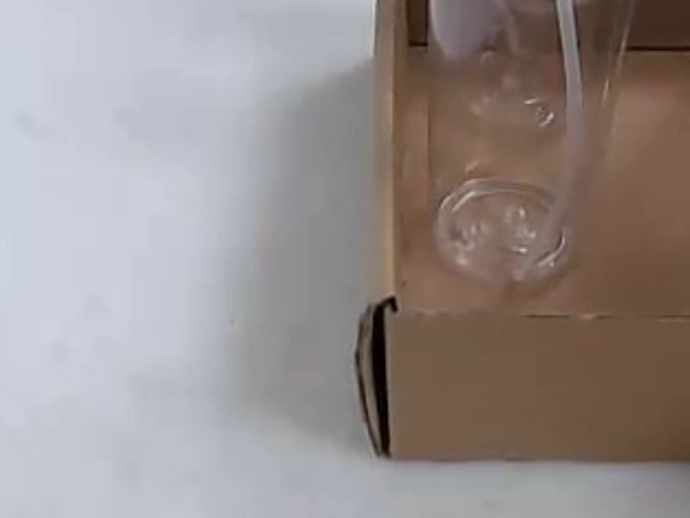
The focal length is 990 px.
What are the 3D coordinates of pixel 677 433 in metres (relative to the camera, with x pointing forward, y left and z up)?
(0.203, -0.070, -0.037)

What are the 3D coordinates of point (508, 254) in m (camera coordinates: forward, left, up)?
(0.250, -0.041, 0.001)

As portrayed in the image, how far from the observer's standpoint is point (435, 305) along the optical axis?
240 mm

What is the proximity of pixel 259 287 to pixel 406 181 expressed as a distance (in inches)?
2.09

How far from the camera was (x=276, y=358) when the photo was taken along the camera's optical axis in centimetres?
23.4

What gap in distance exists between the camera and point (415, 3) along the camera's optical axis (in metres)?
0.31

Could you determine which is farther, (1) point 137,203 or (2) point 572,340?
(1) point 137,203

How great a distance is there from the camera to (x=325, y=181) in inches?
10.74

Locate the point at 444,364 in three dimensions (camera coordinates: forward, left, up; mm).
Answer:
(195, -20, -21)

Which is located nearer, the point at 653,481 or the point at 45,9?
the point at 653,481

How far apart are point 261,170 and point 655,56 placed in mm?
126

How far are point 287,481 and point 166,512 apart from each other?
26mm

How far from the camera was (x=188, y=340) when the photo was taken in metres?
0.24

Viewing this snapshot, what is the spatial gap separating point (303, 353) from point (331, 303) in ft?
0.05

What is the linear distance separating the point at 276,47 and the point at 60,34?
0.07 meters

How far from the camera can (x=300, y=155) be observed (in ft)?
0.92

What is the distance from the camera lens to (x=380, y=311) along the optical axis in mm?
185

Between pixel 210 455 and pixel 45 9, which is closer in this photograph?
pixel 210 455

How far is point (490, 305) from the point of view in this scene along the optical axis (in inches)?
9.45

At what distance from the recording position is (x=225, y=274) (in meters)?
0.25
